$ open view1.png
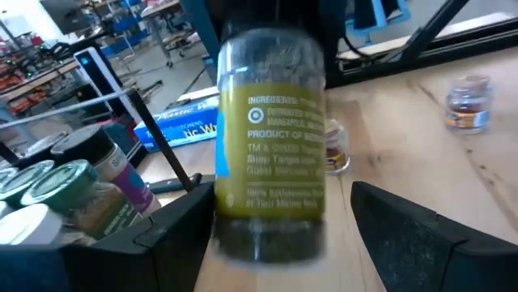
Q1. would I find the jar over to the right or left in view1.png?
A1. Right.

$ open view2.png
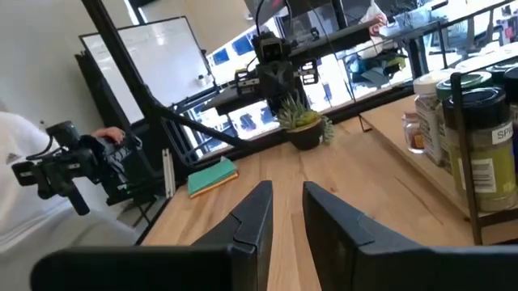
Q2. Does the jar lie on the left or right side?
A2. Right.

